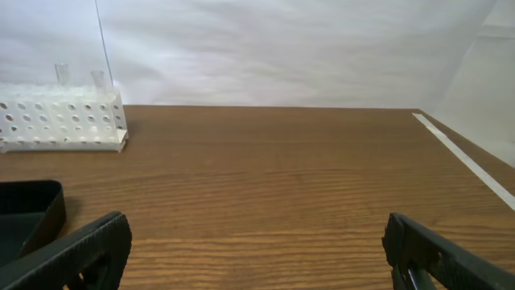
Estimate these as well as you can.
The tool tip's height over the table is 17 cm.
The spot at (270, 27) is 18 cm above the table.
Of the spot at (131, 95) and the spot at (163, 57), the spot at (131, 95) is lower.
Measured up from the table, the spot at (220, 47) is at 13 cm.
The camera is 25 cm above the table.
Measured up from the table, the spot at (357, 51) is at 14 cm.
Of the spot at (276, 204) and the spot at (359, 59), the spot at (359, 59) is higher.
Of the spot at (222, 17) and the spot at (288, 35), the spot at (288, 35) is lower.
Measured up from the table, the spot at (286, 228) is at 0 cm.
